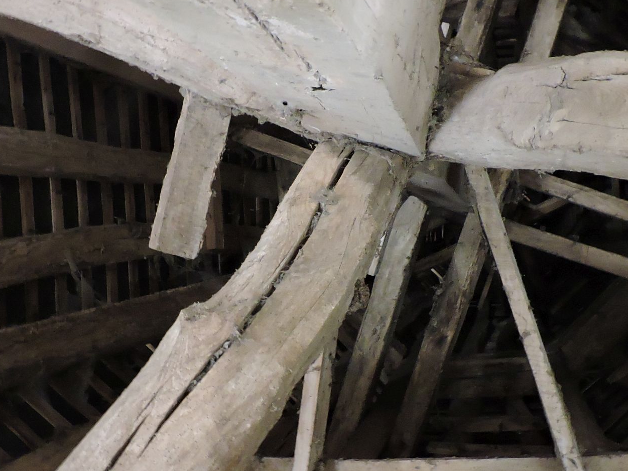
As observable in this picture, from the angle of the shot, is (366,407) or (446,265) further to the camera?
(446,265)

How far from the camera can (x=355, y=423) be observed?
127 inches

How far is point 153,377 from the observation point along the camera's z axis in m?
1.47

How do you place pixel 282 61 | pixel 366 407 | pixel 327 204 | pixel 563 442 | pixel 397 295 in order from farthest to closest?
pixel 366 407 > pixel 397 295 > pixel 563 442 > pixel 327 204 > pixel 282 61

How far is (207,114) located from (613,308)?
349cm

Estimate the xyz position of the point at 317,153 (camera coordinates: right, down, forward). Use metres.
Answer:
(0.01, -0.19, 1.99)

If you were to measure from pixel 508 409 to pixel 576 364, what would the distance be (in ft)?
1.47

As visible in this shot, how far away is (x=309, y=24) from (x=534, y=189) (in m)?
2.60

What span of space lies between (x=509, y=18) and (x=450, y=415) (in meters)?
2.17

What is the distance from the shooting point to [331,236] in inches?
74.3

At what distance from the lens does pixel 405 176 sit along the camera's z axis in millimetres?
2097

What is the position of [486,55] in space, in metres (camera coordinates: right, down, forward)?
(0.93, -0.96, 4.71)

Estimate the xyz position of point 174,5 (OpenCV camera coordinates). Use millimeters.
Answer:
(-222, -363, 1392)

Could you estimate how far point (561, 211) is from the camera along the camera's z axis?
6.06 m

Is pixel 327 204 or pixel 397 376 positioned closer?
pixel 327 204

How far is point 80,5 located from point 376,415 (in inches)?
103

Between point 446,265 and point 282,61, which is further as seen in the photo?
point 446,265

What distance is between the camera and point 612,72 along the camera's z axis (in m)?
1.58

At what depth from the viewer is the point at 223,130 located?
1.95 meters

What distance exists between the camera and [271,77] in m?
1.63

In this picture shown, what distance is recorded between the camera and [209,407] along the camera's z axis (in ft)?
4.76

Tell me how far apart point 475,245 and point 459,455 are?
46.4 inches

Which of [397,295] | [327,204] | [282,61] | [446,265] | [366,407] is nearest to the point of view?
[282,61]
